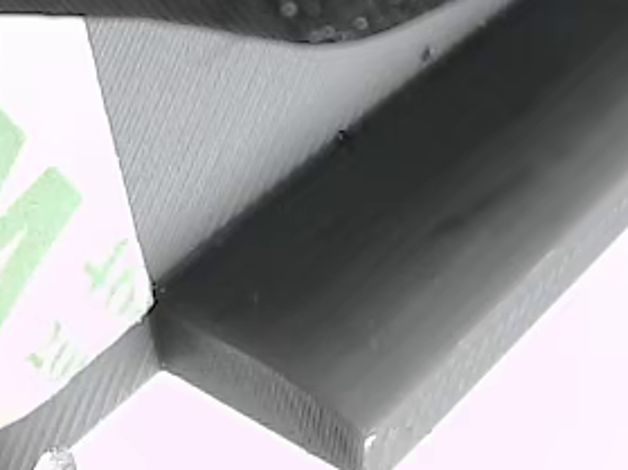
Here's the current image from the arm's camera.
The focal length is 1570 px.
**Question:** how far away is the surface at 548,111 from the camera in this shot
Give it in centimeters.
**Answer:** 13.7cm

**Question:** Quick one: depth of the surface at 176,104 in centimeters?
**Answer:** 11.6cm

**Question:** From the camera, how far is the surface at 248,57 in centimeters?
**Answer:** 12.1cm

